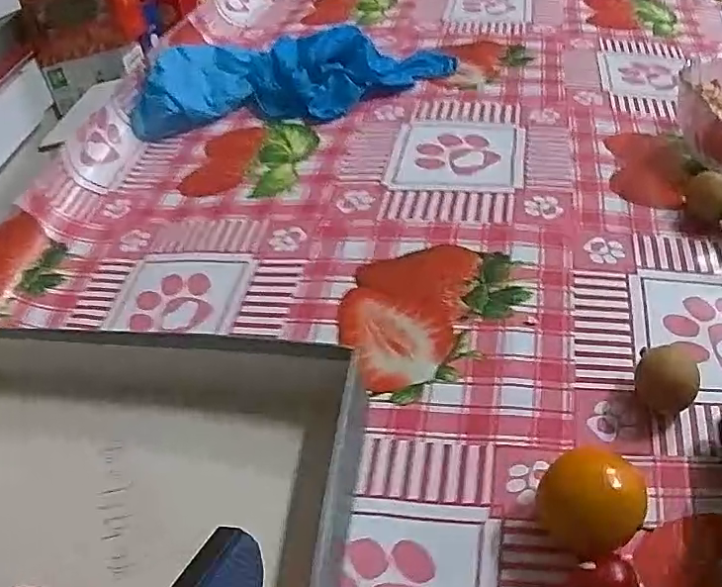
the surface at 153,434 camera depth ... 24cm.
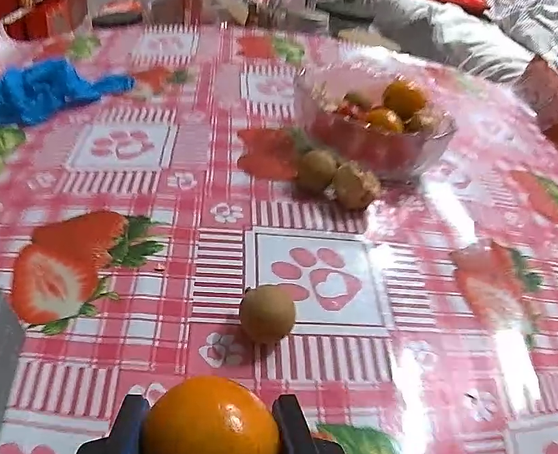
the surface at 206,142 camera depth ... 31cm.
